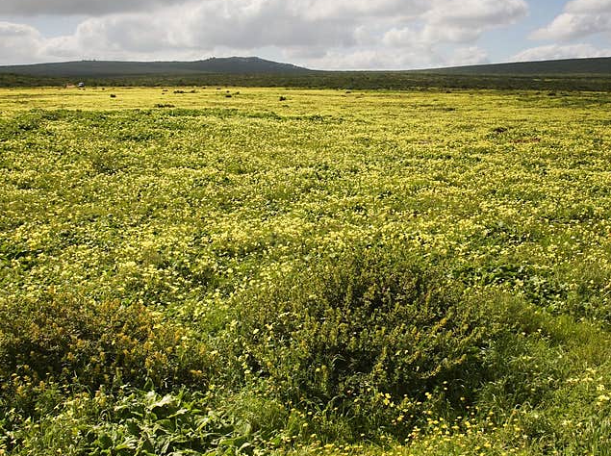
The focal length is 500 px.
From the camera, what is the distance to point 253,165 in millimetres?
23322

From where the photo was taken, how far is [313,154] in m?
26.0

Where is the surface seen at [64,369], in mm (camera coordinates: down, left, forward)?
(1898, 3191, 6890)

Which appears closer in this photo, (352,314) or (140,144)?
(352,314)

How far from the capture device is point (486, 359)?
7404 mm

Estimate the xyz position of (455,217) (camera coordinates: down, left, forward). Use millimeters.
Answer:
(-312, -4641, 15061)

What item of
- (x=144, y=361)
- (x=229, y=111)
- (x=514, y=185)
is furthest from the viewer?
(x=229, y=111)

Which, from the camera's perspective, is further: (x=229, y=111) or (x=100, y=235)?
(x=229, y=111)

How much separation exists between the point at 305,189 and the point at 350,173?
10.8 ft

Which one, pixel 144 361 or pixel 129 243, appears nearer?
pixel 144 361

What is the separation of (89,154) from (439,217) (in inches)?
711

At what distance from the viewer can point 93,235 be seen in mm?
14168

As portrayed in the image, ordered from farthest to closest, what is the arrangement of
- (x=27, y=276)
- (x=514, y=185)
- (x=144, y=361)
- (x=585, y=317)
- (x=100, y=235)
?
(x=514, y=185)
(x=100, y=235)
(x=27, y=276)
(x=585, y=317)
(x=144, y=361)

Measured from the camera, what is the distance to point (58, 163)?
23370 millimetres

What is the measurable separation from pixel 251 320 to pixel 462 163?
18.1 meters

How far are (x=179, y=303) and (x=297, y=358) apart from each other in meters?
3.80

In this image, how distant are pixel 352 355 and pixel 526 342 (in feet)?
10.1

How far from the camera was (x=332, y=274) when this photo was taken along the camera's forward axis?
28.9ft

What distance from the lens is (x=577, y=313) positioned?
9.03 metres

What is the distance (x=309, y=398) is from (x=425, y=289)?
300 centimetres

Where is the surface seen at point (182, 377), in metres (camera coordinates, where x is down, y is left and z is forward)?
(2.17, 1.77, 7.32)

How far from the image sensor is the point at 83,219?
15.6m

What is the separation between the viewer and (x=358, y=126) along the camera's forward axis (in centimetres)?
3690
